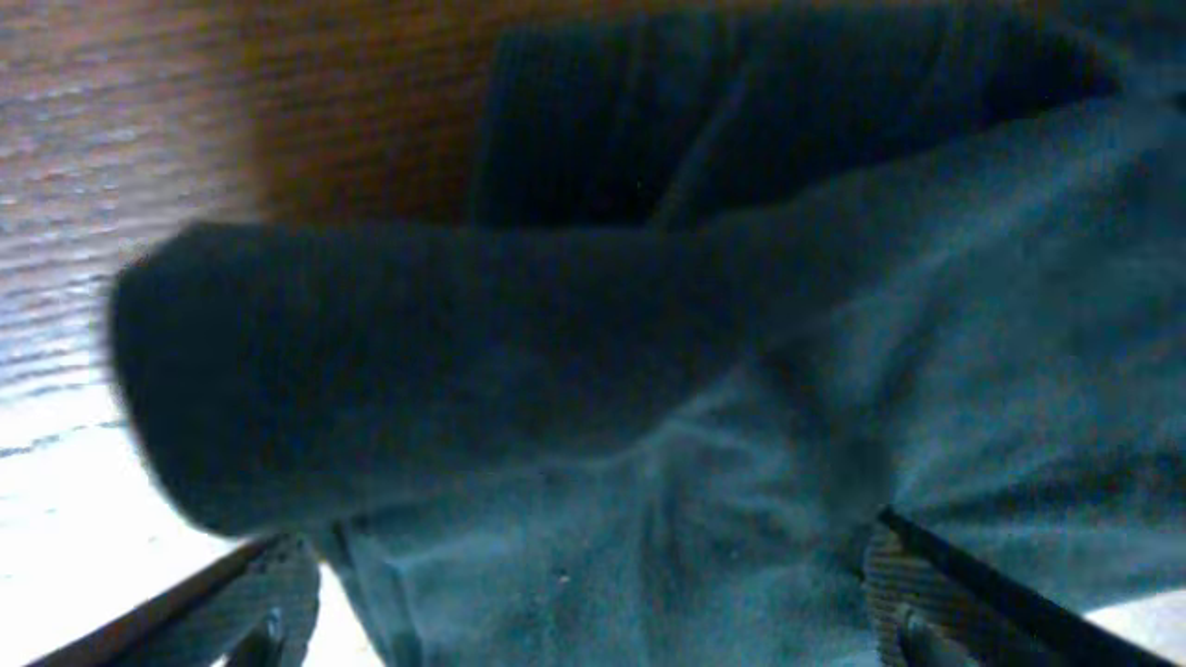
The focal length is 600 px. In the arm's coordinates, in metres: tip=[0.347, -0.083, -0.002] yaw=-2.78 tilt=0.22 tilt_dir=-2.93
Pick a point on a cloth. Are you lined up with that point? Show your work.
Cloth: pixel (705, 427)
Where the gripper would land: (583, 526)
Offset right in the image ≈ 0.019 m
Offset up in the image ≈ 0.017 m
Image right, in the arm's axes = (cos(yaw), sin(yaw)) = (cos(-2.78), sin(-2.78)) = (-0.935, -0.354)
Image up, in the arm's axes = (-sin(yaw), cos(yaw)) = (0.354, -0.935)
Move = offset right × image right + offset up × image up = 0.019 × (-0.935, -0.354) + 0.017 × (0.354, -0.935) = (-0.012, -0.023) m
Goal = tip + move = (0.347, -0.083) + (-0.012, -0.023) = (0.335, -0.106) m
Distance to move = √((-0.012)² + (-0.023)²) = 0.026 m
Lined up (within 0.02 m)? 0.026 ≥ 0.02, so no
